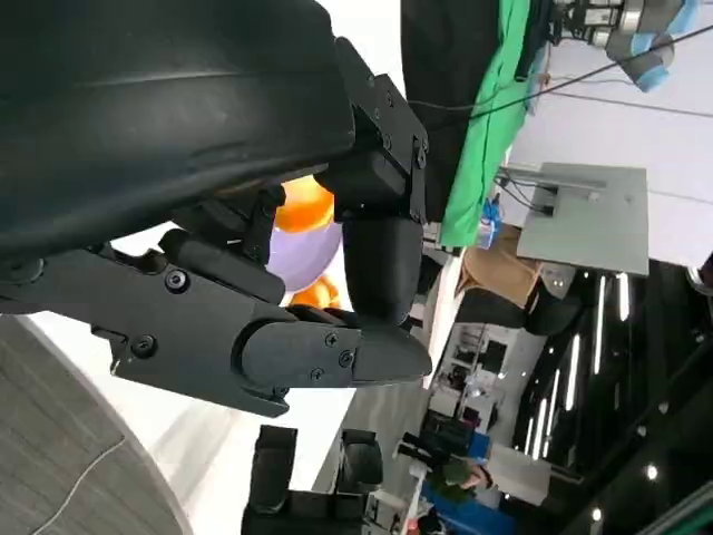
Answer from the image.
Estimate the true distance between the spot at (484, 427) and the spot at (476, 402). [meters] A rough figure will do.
0.3 m

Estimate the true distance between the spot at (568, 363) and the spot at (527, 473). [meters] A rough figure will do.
1.4 m

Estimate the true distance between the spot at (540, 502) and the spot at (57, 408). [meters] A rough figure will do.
5.4 m

